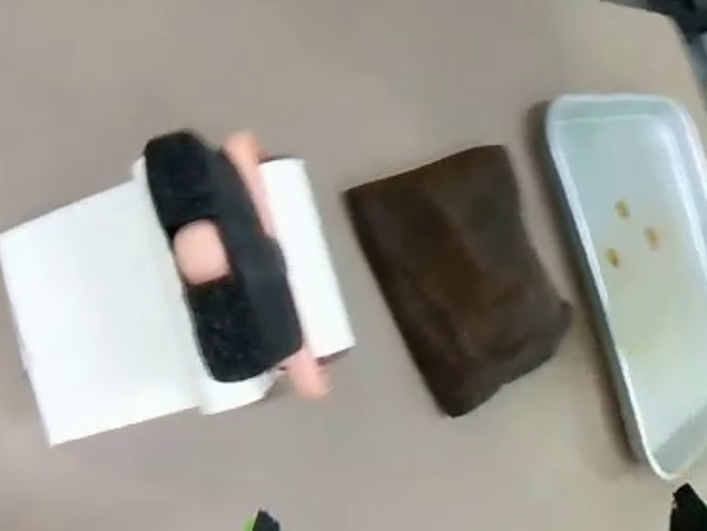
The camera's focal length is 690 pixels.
1. distance from camera to the lint roller near (272, 260)? (in inches)
9.5 in
2. In this photo, does the steel tray near (690, 329) lie less than 63 in from the point the shot was taken from?
yes
3. Between the white stand near (92, 316) and the folded brown cloth near (463, 272), which is nearer the lens?
the white stand
4. Hey, which is nearer the camera, point (616, 394) or point (96, 403)?
point (96, 403)
